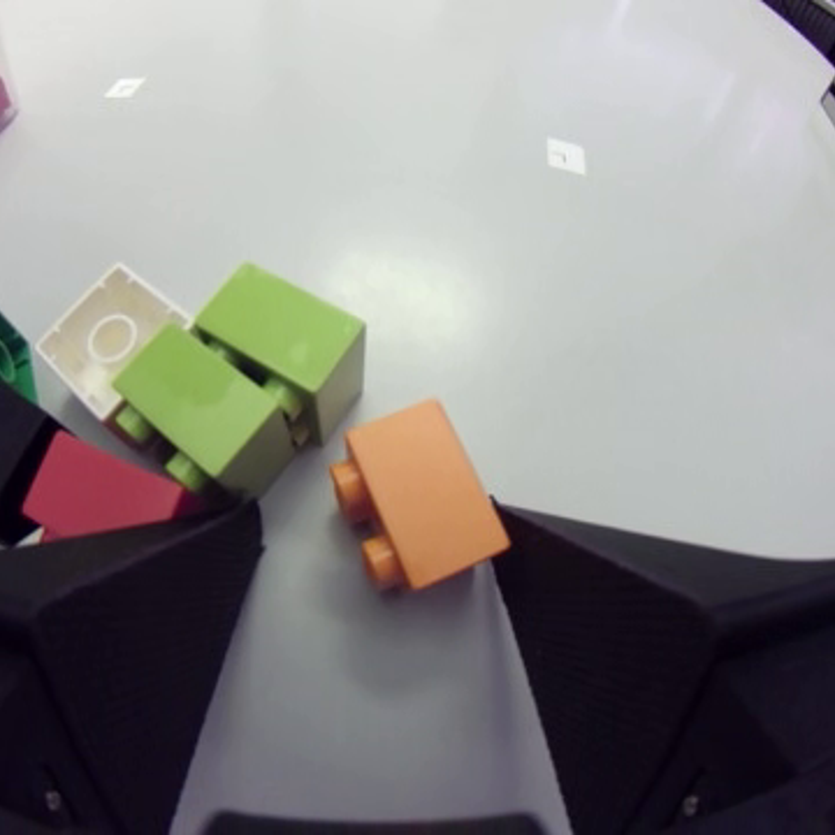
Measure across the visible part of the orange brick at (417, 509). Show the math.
True size ≈ 3.2 cm
Edges: (377, 420), (447, 577)
Size in pixels = sqrt((447 - 377)^2 + (577 - 420)^2) = 172 px
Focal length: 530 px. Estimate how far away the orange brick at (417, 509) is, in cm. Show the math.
Distance from the camera = focal length * true size / size in pixels = 530 * 3.2 / 172 = 9.9 cm
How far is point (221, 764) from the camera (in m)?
0.091
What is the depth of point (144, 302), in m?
0.118
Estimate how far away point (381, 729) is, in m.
0.097
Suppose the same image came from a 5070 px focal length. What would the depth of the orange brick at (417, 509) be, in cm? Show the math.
Distance from the camera = focal length * true size / size in pixels = 5070 * 3.2 / 172 = 94.3 cm
